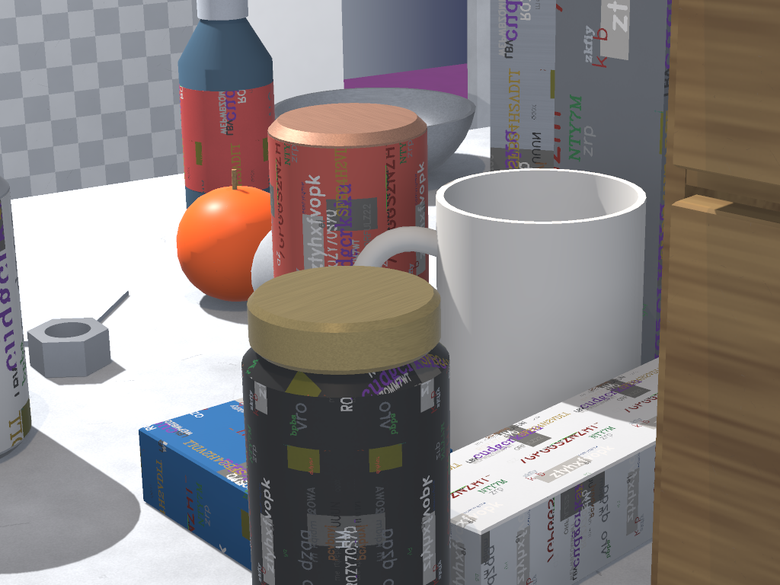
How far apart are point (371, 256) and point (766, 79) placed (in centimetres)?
23.9

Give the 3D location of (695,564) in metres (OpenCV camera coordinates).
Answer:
(0.092, 0.082, 0.504)

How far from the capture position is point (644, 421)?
0.596 meters

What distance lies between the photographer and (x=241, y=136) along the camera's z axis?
0.978 metres

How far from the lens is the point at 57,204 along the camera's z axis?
40.49 inches

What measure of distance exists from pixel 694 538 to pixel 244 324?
0.357 meters

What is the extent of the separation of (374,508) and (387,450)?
0.69 inches

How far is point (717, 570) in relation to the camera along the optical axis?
498mm

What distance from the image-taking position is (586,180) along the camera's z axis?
681mm

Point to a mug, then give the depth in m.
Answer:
(530, 289), 0.621 m

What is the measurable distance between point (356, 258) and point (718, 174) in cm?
23.5

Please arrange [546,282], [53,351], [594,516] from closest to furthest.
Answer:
[594,516]
[546,282]
[53,351]

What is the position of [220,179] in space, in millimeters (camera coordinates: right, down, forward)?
(-100, -67, 985)

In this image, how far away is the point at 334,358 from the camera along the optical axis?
454 mm

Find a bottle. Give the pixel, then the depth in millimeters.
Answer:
(225, 101), 970 millimeters

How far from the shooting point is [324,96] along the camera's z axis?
1117 millimetres

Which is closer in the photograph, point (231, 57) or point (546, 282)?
point (546, 282)

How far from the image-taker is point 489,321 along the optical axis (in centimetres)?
63.1

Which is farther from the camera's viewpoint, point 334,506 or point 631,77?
point 631,77
